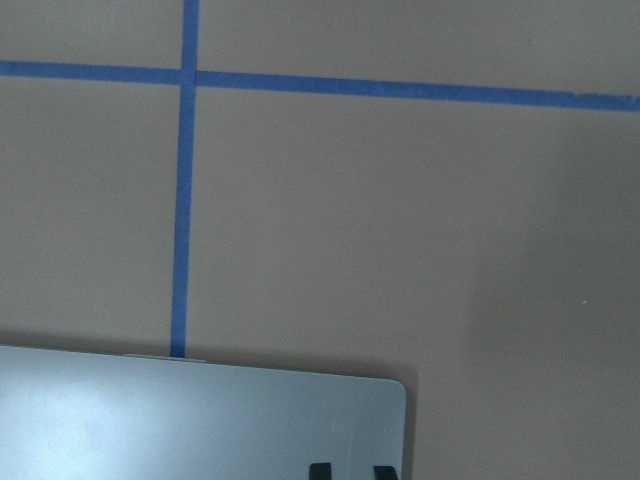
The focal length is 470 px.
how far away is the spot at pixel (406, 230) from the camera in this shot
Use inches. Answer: Roughly 11.3 inches.
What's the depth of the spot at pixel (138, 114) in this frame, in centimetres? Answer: Roughly 29.3 centimetres.
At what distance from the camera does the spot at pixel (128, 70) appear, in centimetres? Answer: Roughly 29.2 centimetres.
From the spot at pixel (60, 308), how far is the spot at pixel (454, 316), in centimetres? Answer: Roughly 25.5 centimetres.
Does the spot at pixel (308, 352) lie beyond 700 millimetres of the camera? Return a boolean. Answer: False
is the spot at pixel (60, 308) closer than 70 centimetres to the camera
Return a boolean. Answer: True
